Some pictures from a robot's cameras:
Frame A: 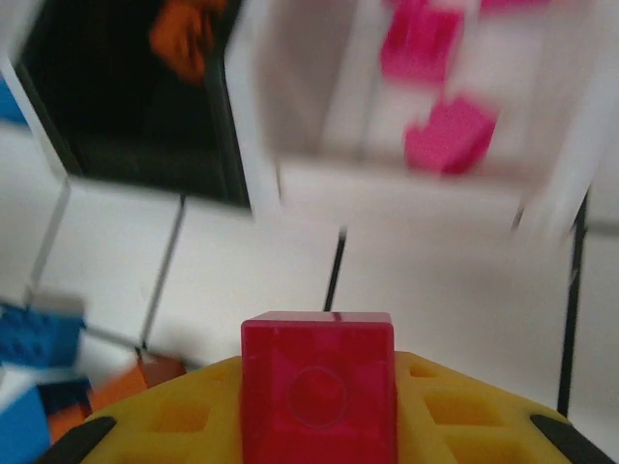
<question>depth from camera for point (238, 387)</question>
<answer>roughly 7.2 centimetres</answer>
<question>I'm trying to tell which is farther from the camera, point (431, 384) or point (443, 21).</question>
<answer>point (443, 21)</answer>
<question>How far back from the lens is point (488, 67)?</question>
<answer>roughly 18.5 centimetres</answer>
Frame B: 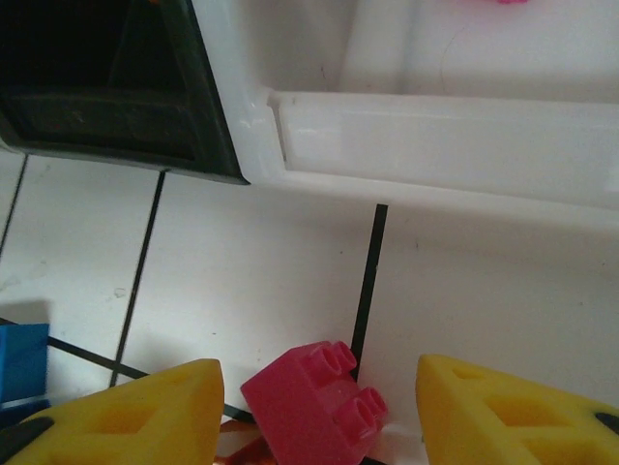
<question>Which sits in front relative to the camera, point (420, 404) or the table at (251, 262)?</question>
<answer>point (420, 404)</answer>
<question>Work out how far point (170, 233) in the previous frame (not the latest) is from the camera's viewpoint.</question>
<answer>roughly 22.4 centimetres</answer>
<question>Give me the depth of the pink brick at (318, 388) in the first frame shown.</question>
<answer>roughly 7.0 centimetres</answer>
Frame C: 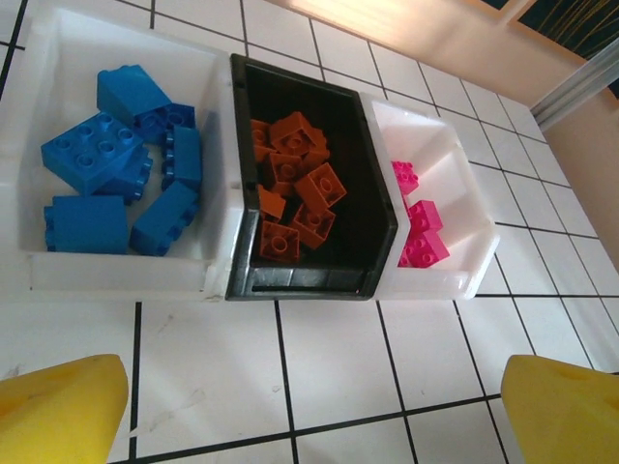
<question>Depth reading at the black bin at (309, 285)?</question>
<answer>roughly 27.4 centimetres</answer>
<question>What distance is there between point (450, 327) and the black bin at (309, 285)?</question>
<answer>roughly 17.9 centimetres</answer>
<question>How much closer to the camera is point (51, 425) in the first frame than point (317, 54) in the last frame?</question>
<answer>30.9 centimetres</answer>
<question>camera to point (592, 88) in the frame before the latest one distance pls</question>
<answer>roughly 11.0 centimetres</answer>
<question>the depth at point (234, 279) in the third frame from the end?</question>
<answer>roughly 20.4 centimetres</answer>
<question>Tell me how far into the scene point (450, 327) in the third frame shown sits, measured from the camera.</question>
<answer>roughly 37.3 centimetres</answer>
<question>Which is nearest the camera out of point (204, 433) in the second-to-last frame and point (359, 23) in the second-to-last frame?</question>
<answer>point (204, 433) in the second-to-last frame</answer>
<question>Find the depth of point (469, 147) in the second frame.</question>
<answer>roughly 8.4 centimetres</answer>
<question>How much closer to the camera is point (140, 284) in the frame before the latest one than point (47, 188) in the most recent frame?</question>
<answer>6.9 centimetres</answer>
